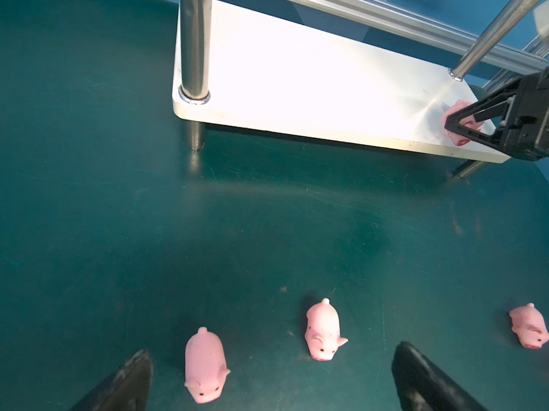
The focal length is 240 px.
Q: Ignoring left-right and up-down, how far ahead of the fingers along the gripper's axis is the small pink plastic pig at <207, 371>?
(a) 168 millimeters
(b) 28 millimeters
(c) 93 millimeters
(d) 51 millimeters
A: d
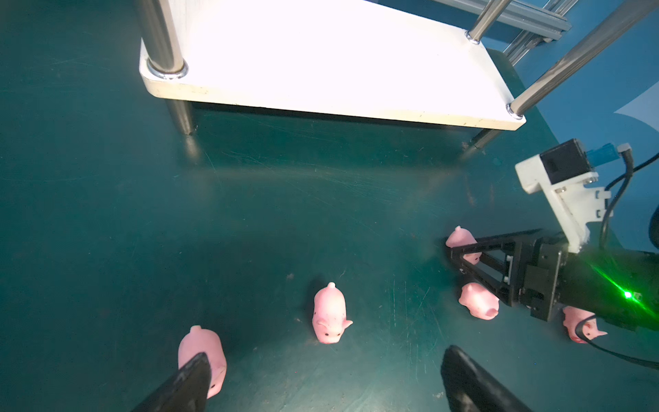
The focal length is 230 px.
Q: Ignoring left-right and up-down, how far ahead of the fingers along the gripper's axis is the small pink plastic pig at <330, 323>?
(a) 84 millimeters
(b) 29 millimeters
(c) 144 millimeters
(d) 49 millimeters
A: a
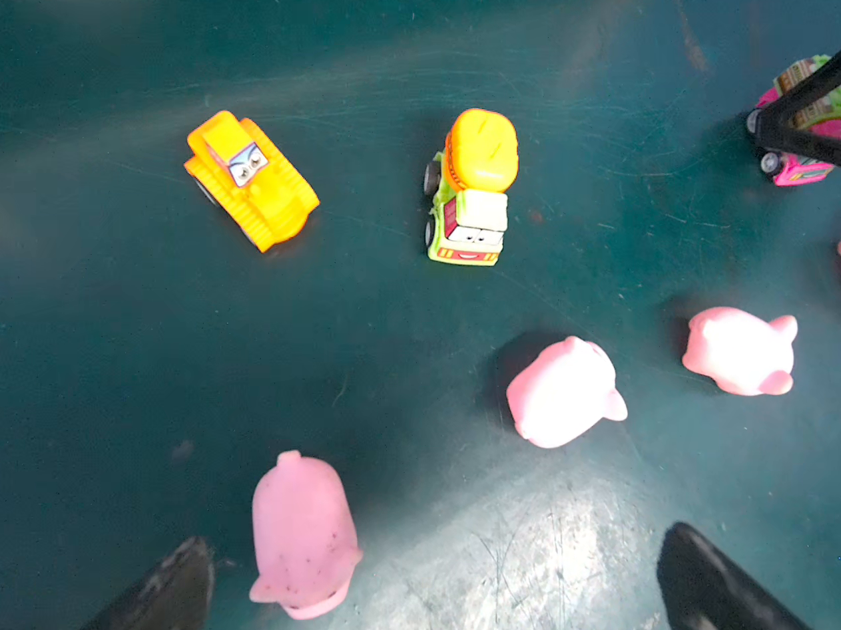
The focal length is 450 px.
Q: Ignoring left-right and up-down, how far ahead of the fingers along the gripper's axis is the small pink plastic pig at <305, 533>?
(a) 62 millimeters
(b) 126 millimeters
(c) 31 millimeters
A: c
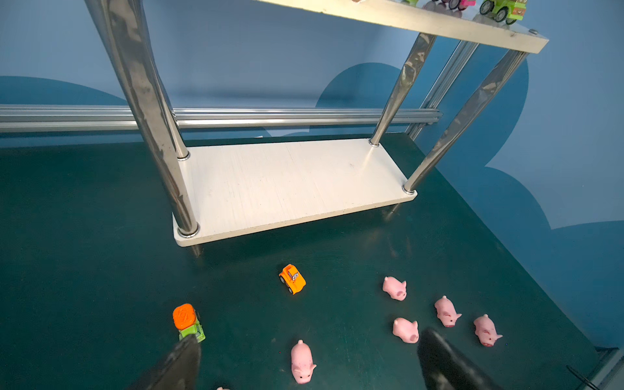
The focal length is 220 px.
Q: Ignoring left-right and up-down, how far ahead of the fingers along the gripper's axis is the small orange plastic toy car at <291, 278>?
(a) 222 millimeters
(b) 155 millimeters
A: a
